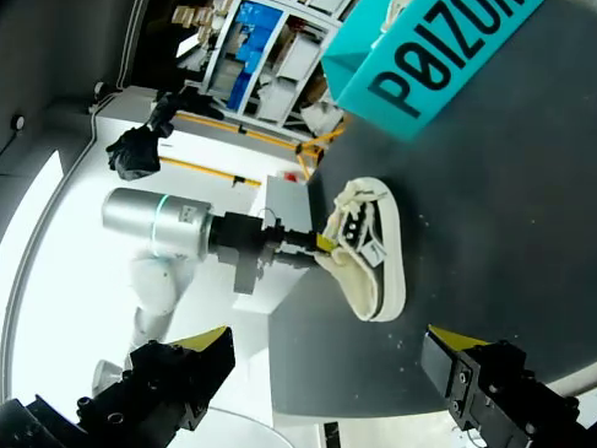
the shoe at <365, 262> span across:
12.7 centimeters
viewer distance to the teal cardboard shoebox:
32.8 centimeters
distance from the teal cardboard shoebox at <375, 87> to the shoe at <365, 262>:
25.7 centimeters
